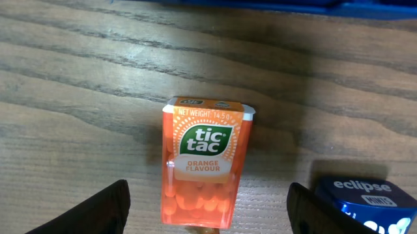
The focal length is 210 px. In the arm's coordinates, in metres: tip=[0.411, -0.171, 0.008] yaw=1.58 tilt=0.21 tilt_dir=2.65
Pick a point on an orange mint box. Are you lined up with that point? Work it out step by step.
Orange mint box: pixel (203, 165)
Spot straight below the gripper: (204, 191)
Error right in the image ≈ -0.001 m
Error up in the image ≈ 0.014 m
Image right, in the arm's axes = (cos(yaw), sin(yaw)) = (cos(1.58), sin(1.58)) = (-0.009, 1.000)
Image up, in the arm's axes = (-sin(yaw), cos(yaw)) = (-1.000, -0.009)
Move = error right × image right + error up × image up = -0.001 × (-0.009, 1.000) + 0.014 × (-1.000, -0.009) = (-0.014, -0.001) m
Target = tip + move = (0.411, -0.171) + (-0.014, -0.001) = (0.397, -0.172) m
Distance to move = √((-0.014)² + (-0.001)²) = 0.014 m
Lined up (within 0.02 m)? 0.014 < 0.02, so yes
